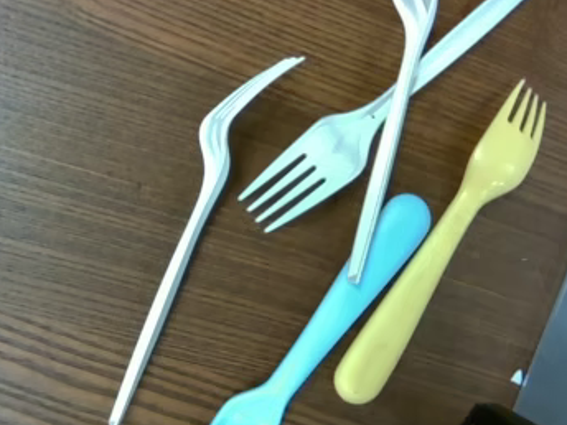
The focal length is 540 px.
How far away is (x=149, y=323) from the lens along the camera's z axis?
0.21 meters

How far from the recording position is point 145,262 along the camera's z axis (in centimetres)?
21.5

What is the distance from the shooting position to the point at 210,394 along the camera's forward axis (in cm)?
22.0

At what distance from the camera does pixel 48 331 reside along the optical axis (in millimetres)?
205

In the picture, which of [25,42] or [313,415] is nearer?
[25,42]

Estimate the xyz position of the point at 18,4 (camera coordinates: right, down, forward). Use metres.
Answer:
(-0.106, -0.084, 0.206)

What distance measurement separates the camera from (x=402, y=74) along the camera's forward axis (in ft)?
0.76

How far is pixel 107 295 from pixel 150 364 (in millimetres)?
34

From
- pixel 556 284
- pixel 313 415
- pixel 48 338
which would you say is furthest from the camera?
pixel 556 284

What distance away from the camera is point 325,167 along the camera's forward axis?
0.22 metres

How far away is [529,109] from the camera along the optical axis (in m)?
0.25

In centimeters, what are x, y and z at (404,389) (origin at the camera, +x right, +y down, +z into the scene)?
(5.3, 7.8, 24.0)

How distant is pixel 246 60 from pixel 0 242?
0.412 feet

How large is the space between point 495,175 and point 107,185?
163 millimetres

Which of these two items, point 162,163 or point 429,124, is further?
point 429,124

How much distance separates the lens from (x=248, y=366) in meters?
0.22

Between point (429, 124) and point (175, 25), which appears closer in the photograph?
point (175, 25)

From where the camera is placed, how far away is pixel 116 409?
0.687 feet

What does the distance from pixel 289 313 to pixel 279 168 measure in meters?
0.06

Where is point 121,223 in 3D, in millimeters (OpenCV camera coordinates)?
(-67, 4, 213)

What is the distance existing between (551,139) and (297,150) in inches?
4.81

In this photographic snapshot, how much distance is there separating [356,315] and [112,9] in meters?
0.16

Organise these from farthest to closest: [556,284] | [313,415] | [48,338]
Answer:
1. [556,284]
2. [313,415]
3. [48,338]
